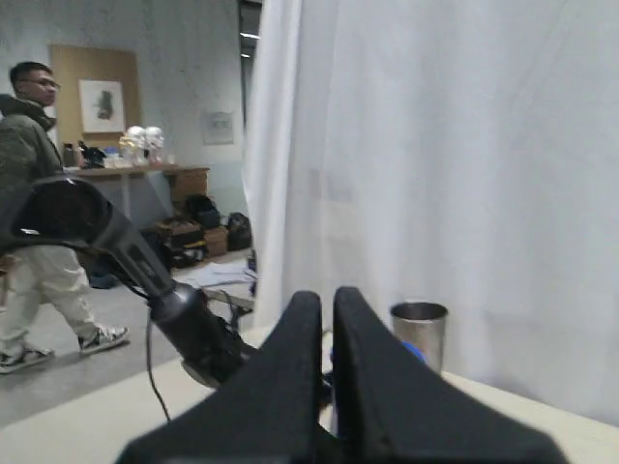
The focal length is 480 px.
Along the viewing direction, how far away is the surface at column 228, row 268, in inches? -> Close to 69.9 in.
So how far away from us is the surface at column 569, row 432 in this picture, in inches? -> 26.0 in or so.
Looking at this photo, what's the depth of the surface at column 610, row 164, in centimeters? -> It's 64.2 cm away.
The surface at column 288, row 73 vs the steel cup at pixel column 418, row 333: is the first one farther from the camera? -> Yes.
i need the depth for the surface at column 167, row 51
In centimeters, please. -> 481.5 cm, roughly.
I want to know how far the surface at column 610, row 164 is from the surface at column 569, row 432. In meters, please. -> It comes to 0.370 m.
